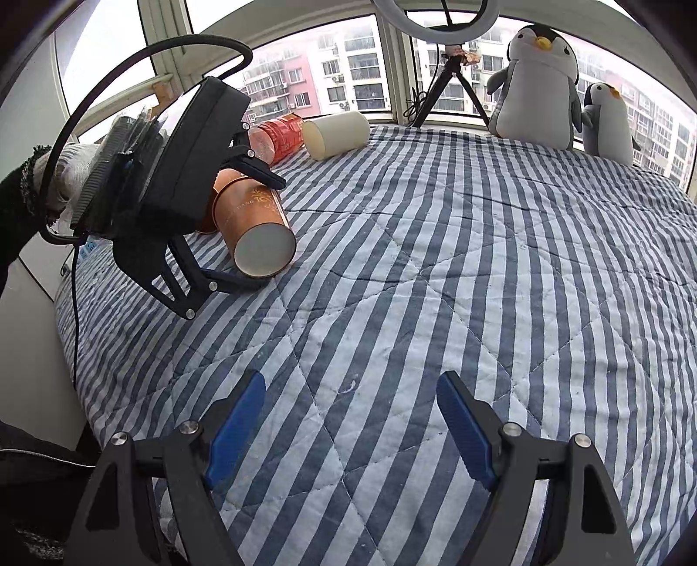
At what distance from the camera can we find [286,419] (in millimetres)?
138

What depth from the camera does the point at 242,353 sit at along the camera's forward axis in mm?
172

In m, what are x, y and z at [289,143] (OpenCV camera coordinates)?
(-0.106, -0.282, 0.414)

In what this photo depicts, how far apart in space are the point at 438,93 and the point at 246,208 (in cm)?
45.4

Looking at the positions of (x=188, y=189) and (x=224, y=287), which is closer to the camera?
(x=188, y=189)

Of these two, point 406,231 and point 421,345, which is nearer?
point 421,345

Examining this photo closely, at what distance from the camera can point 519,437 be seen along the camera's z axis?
0.064 meters

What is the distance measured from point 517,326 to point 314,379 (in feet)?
0.435

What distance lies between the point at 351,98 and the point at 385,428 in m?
0.781

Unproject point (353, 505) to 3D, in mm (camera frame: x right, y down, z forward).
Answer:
(2, 100, 103)

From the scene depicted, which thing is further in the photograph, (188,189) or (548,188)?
(548,188)

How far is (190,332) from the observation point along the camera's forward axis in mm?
193

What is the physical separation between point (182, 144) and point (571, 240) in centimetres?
30.3

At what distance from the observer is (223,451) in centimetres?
6.9

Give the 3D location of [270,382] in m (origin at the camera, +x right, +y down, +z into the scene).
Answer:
(-0.049, 0.051, 0.156)

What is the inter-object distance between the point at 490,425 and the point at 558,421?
0.261ft

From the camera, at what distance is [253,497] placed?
109mm

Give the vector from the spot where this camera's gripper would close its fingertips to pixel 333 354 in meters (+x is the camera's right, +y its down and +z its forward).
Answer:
(-0.011, -0.004, 0.033)

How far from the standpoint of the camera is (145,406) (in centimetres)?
15.4

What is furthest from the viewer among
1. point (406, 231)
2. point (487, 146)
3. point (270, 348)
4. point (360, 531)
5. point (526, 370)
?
point (487, 146)

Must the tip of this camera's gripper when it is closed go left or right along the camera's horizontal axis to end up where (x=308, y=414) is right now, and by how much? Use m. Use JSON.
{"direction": "left", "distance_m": 0.024}

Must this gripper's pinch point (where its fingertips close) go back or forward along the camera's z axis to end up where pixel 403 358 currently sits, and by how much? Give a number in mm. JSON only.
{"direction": "forward", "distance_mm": 23}

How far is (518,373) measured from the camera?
0.422 ft

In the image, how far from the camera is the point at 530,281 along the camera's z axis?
16.8 centimetres

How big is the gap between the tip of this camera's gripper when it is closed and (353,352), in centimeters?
3.2

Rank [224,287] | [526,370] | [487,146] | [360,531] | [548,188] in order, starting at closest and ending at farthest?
[360,531] → [526,370] → [224,287] → [548,188] → [487,146]

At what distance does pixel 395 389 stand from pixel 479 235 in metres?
0.153
